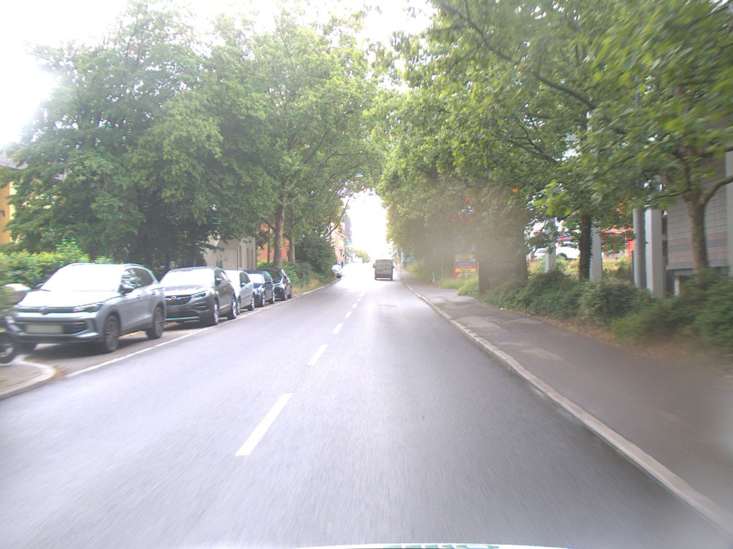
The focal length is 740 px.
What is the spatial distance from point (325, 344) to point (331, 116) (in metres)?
29.3

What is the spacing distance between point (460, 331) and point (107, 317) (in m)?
8.53

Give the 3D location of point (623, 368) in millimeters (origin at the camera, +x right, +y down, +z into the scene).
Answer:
(3825, 1330, 10850)

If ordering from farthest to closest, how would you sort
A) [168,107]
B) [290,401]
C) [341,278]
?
[341,278]
[168,107]
[290,401]

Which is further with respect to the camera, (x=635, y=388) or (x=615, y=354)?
(x=615, y=354)

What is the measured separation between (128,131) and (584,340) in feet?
94.6

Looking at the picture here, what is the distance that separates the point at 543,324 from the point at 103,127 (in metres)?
33.0

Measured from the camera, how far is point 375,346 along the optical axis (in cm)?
1512

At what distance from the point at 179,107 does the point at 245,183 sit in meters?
5.05

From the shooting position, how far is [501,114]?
17.8m

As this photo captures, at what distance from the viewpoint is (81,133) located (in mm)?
35813

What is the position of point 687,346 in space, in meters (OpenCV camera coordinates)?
(5.18, 1.11, 11.70)

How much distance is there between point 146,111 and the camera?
3740 cm

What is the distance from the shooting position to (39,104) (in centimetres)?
3730

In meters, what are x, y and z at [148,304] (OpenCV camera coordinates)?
(-4.76, 0.62, 16.48)

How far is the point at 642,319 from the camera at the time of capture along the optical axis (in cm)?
1306

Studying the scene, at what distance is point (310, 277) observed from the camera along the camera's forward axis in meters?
51.3

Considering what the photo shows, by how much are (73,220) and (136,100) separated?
24.9 feet

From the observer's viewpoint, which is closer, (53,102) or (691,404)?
(691,404)

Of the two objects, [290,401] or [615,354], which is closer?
[290,401]

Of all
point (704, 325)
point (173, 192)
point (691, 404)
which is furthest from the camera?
point (173, 192)

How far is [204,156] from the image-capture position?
38294 millimetres

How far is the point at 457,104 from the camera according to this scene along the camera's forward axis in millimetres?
17591
